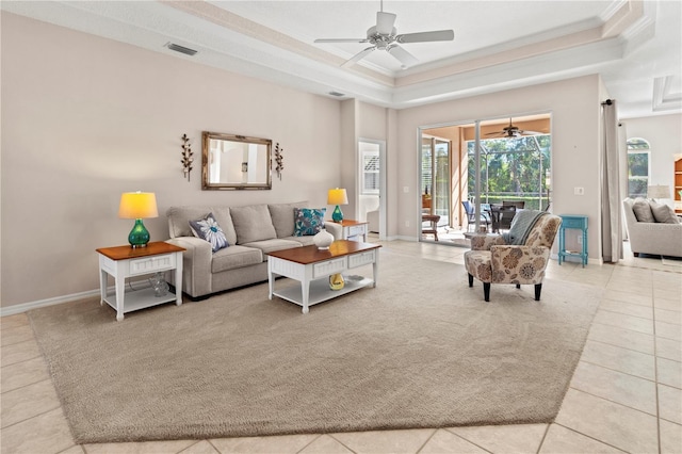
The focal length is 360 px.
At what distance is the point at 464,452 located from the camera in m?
1.67

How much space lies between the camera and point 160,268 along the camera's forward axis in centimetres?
353

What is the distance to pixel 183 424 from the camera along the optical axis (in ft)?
6.04

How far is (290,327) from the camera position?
310cm

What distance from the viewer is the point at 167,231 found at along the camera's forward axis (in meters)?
4.59

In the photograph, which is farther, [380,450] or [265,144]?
[265,144]

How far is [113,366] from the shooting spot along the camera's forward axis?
8.11 ft

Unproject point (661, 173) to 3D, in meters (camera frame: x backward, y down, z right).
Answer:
(-8.09, -1.22, 7.25)

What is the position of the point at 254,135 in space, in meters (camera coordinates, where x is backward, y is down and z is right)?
(-5.55, -1.42, -1.35)

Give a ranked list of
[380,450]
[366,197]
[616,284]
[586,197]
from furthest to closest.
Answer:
[366,197], [586,197], [616,284], [380,450]

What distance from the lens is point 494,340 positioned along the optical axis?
2828 millimetres

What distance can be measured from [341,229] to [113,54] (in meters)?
3.61

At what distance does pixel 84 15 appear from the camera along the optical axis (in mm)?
3570

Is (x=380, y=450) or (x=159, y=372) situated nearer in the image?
(x=380, y=450)

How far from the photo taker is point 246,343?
2.80 meters

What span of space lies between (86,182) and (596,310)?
5.45 metres

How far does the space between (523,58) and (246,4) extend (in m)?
4.13

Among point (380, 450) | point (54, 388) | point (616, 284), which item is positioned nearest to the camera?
point (380, 450)

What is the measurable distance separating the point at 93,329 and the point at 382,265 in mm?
3624

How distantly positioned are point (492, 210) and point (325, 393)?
5674mm

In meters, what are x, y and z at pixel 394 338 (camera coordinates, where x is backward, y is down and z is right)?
(-2.88, 0.90, 0.43)

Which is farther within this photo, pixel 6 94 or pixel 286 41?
pixel 286 41

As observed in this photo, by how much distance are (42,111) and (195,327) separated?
108 inches
